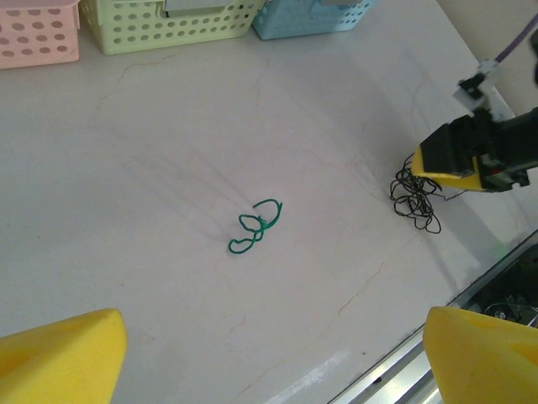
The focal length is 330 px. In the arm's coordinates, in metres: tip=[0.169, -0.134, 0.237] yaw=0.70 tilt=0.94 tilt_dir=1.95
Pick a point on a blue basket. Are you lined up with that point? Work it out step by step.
Blue basket: at (282, 18)
Going straight down, the gripper lands at: (173, 342)
Error right in the picture ≈ 0.092 m
Error up in the picture ≈ 0.389 m
Picture right, in the arm's axes = (cos(yaw), sin(yaw)) = (cos(0.70), sin(0.70)) = (0.765, 0.644)
Picture up, in the arm's axes = (-sin(yaw), cos(yaw)) = (-0.644, 0.765)
Move = error right · picture right + error up · picture up = 0.092 · (0.765, 0.644) + 0.389 · (-0.644, 0.765) = (-0.180, 0.357) m
New position = tip + move = (0.169, -0.134) + (-0.180, 0.357) = (-0.011, 0.223) m
Distance to move = √((-0.180)² + 0.357²) = 0.400 m
Lined up (within 0.02 m)? 0.400 ≥ 0.02, so no
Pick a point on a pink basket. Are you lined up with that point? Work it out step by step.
Pink basket: at (38, 29)
Going straight down, the gripper lands at: (173, 342)
Error right in the picture ≈ -0.148 m
Error up in the picture ≈ 0.250 m
Picture right, in the arm's axes = (cos(yaw), sin(yaw)) = (cos(0.70), sin(0.70)) = (0.765, 0.644)
Picture up, in the arm's axes = (-sin(yaw), cos(yaw)) = (-0.644, 0.765)
Move = error right · picture right + error up · picture up = -0.148 · (0.765, 0.644) + 0.250 · (-0.644, 0.765) = (-0.274, 0.096) m
New position = tip + move = (0.169, -0.134) + (-0.274, 0.096) = (-0.105, -0.038) m
Distance to move = √((-0.274)² + 0.096²) = 0.290 m
Lined up (within 0.02 m)? 0.290 ≥ 0.02, so no
